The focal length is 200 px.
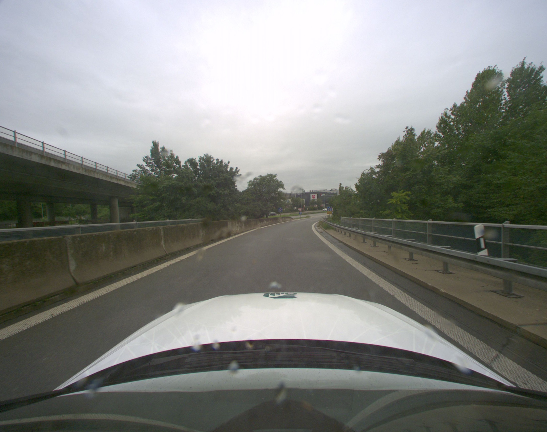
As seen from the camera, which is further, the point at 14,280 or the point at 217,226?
the point at 217,226

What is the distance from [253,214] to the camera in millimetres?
32180

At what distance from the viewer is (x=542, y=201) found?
26.0 feet

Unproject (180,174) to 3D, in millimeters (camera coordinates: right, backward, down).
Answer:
(-7979, -16948, -3296)

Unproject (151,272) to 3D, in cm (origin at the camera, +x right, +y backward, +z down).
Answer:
(-333, -540, 151)

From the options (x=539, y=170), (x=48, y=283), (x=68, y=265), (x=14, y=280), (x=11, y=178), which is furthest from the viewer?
(x=11, y=178)

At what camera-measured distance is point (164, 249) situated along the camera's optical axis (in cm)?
703

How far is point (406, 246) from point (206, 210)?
46.2ft

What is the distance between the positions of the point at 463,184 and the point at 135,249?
82.7 feet

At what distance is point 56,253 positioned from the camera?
12.5 ft

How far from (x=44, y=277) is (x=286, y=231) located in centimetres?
1536

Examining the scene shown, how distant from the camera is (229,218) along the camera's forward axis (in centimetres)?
1705

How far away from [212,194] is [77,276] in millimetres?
12676

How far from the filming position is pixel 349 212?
71.6 ft

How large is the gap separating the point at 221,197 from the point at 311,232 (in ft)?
26.9

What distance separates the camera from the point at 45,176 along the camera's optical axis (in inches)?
802

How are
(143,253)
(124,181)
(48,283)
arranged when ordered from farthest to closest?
1. (124,181)
2. (143,253)
3. (48,283)

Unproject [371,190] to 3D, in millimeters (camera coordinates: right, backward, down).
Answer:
(6907, -15001, -1733)

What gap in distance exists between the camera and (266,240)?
12156 millimetres

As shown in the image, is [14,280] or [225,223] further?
[225,223]

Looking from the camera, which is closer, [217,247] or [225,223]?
[217,247]

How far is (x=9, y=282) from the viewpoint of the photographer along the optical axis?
10.2 feet

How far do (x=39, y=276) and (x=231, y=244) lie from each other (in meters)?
7.11
